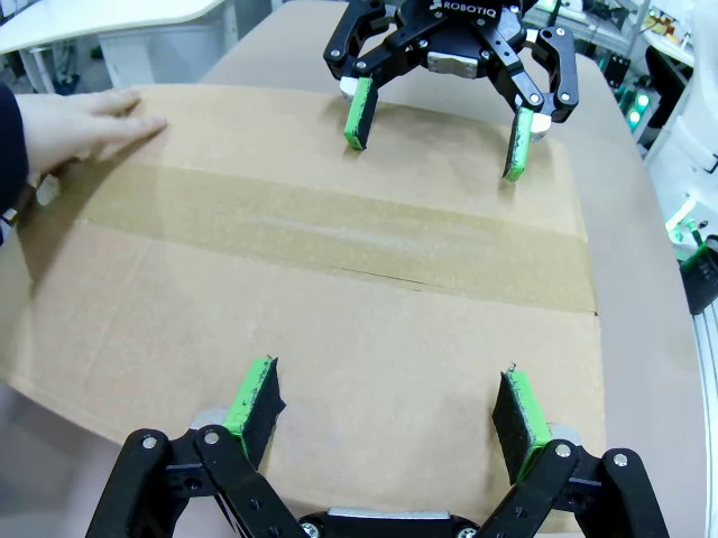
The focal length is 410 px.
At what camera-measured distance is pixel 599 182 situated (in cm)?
38.7

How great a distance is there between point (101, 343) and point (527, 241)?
0.210m

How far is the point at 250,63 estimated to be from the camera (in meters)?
0.496

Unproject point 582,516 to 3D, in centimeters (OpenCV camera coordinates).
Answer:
(6.1, 6.6, 8.6)

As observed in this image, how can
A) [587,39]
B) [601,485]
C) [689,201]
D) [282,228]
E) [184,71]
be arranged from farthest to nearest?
[184,71] → [587,39] → [689,201] → [282,228] → [601,485]

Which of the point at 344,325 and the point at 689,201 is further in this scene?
the point at 689,201

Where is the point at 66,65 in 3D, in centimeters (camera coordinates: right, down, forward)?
(-181.5, -129.8, 180.7)

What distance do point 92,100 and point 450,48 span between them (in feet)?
0.777

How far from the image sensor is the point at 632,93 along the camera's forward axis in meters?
1.517

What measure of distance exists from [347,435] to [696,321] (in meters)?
0.586

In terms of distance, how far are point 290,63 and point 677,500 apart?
2.075ft

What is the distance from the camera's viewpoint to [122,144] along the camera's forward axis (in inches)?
8.91

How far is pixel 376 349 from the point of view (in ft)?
0.521

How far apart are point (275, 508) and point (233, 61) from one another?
57.6 centimetres

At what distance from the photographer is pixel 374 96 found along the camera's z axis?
22.6cm

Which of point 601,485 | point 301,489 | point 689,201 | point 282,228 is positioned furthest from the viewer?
point 689,201

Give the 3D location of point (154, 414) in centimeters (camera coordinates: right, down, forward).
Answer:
(-8.0, 5.4, 13.9)

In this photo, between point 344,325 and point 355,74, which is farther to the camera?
point 355,74

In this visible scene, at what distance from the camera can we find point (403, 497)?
0.127 m

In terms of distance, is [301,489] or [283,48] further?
[283,48]

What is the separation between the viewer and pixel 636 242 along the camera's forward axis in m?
0.342

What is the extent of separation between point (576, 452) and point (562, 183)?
18.1 centimetres

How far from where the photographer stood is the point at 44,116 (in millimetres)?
174
